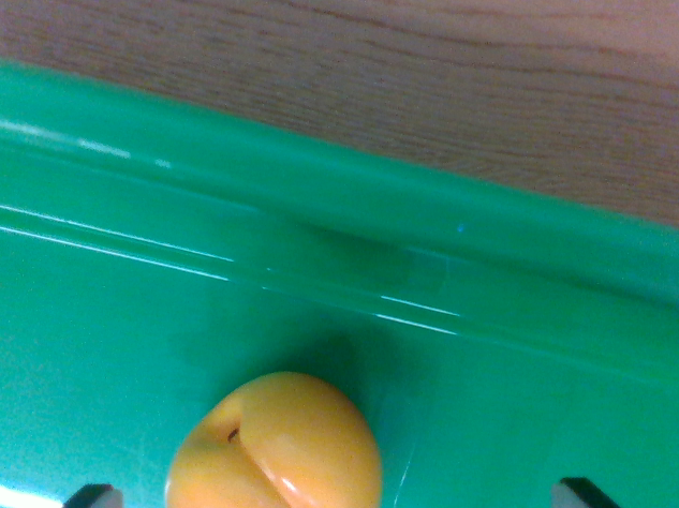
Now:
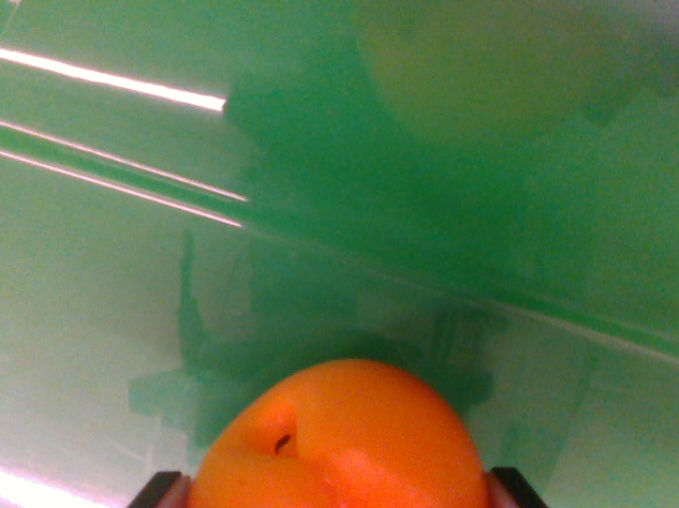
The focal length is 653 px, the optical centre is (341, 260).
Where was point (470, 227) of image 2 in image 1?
[372, 262]
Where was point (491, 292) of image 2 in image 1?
[392, 309]
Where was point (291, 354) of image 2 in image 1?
[244, 366]
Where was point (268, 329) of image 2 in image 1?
[225, 349]
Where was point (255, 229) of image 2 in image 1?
[210, 275]
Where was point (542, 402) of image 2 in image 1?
[436, 389]
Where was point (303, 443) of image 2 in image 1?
[245, 430]
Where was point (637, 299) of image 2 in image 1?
[502, 307]
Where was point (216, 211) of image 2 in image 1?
[180, 263]
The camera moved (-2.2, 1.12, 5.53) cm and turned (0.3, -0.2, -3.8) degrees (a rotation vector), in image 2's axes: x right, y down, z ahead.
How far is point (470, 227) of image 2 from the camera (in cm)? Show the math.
Match in image 1: (372, 262)
Lens distortion: small
Without the rotation = (372, 262) rotated by (-0.3, 0.2, 3.8) degrees = (374, 268)
Parallax in x = 374 − 470 = -96 px
Pixels from centre = 374 − 341 = 33 px
Depth = (focal length × move right − pixels from centre × move ahead) ÷ parallax = (653 × (-2.2) − 33 × 5.53) ÷ (-96) = (-1436.6 − 182.49) ÷ (-96) = -1619.09 ÷ (-96) = 16.9 cm
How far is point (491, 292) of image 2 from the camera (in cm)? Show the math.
Match in image 1: (392, 309)
Lens distortion: small
Without the rotation = (392, 309) rotated by (-0.3, 0.2, 3.8) degrees = (391, 316)
Parallax in x = 391 − 491 = -100 px
Pixels from centre = 391 − 341 = 50 px
Depth = (focal length × move right − pixels from centre × move ahead) ÷ parallax = (653 × (-2.2) − 50 × 5.53) ÷ (-100) = (-1436.6 − 276.5) ÷ (-100) = -1713.1 ÷ (-100) = 17.1 cm
